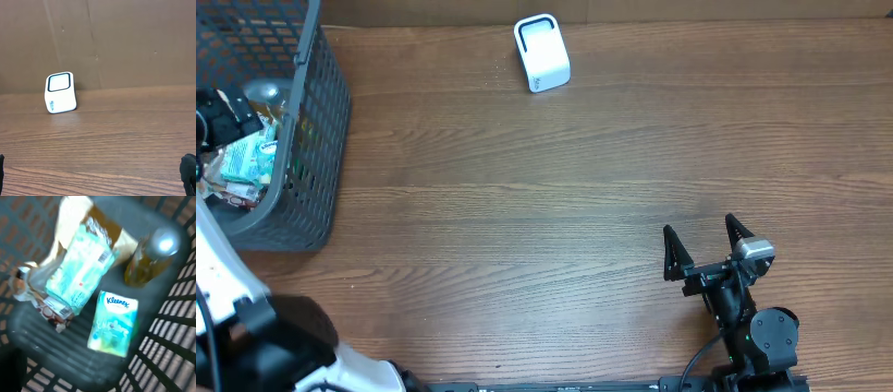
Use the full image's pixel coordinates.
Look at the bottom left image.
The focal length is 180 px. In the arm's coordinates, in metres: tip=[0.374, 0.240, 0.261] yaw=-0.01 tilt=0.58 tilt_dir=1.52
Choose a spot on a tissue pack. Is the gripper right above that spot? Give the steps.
Tissue pack: at (113, 324)
Where the gripper would land: (104, 333)
Error right in the image ≈ 0.011 m
Error up in the image ≈ 0.012 m
Image right, in the arm's axes = (cos(yaw), sin(yaw)) = (cos(-0.01), sin(-0.01)) = (1.000, -0.010)
Image up, in the arm's axes = (-sin(yaw), cos(yaw)) = (0.010, 1.000)
Move = error right · image right + error up · image up = 0.011 · (1.000, -0.010) + 0.012 · (0.010, 1.000) = (0.011, 0.012) m
Goal = tip + move = (0.374, 0.240) + (0.011, 0.012) = (0.385, 0.252) m
Length of the move = √(0.011² + 0.012²) = 0.016 m
Lined up (within 0.02 m)? 0.016 < 0.02, so yes
